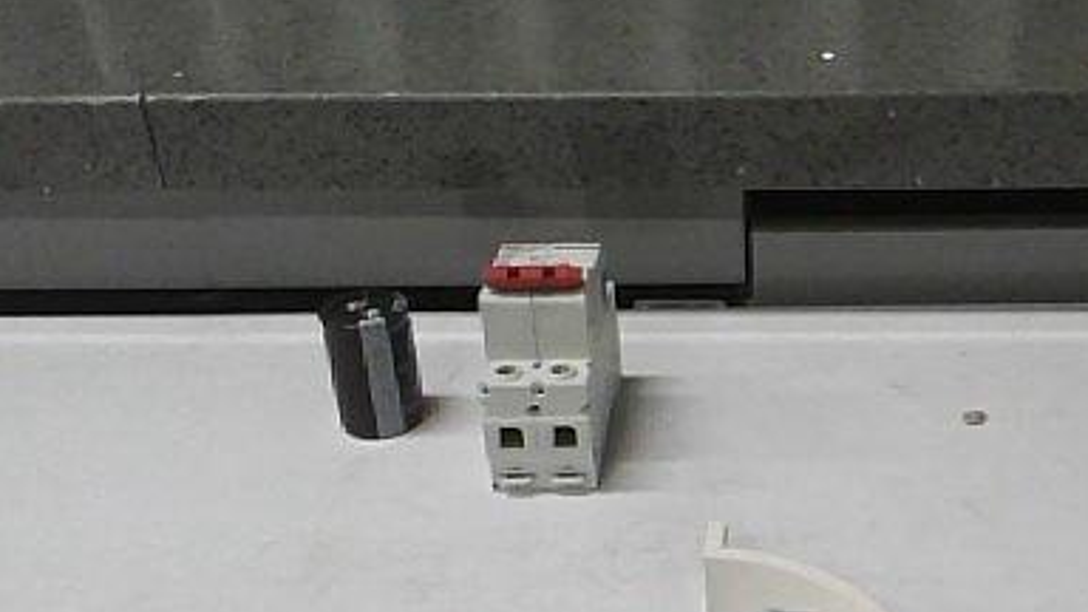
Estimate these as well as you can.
**how wide would u say the black cylinder is
a. 0.05 metres
b. 0.03 metres**
b

**how long is the thing, the black cylinder
a. 0.09 metres
b. 0.05 metres**
b

